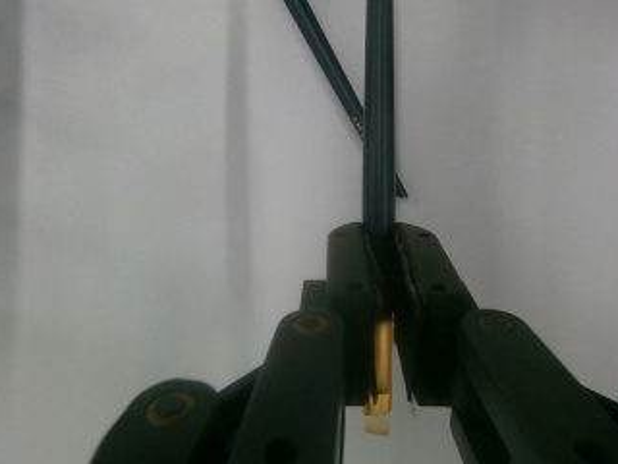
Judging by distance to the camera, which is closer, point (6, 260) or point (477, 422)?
point (477, 422)

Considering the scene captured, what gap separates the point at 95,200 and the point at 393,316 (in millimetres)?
130

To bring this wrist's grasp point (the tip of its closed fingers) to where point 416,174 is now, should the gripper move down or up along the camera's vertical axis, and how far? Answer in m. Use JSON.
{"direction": "up", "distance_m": 0.031}

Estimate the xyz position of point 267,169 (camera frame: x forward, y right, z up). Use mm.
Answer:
(168, -16, 25)

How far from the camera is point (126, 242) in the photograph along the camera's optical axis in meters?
0.167

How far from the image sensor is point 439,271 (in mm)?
80

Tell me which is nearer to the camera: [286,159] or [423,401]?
[423,401]

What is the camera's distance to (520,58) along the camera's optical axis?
0.169 metres

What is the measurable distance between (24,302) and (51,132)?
6.6 cm

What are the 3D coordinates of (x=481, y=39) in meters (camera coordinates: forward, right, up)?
(0.169, 0.072, 0.080)

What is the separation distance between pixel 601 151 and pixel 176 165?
0.177 metres

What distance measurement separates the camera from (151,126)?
167mm

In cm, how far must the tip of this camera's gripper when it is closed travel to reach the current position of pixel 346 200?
6.0

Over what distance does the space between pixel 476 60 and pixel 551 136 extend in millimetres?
45

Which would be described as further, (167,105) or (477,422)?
(167,105)

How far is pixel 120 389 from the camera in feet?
0.549

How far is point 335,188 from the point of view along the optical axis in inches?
6.63

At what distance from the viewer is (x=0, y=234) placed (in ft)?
0.545

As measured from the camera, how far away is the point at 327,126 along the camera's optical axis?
0.552ft

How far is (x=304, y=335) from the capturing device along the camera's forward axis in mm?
68

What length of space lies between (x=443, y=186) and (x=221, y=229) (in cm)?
9.1

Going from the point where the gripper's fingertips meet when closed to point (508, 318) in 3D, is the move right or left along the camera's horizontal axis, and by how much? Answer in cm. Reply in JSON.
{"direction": "right", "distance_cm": 1.7}

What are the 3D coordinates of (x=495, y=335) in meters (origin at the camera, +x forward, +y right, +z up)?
(0.066, 0.030, -0.017)

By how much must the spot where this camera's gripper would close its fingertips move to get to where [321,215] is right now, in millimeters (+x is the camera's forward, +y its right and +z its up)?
(56, -12, 14)

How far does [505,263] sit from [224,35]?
0.147 m
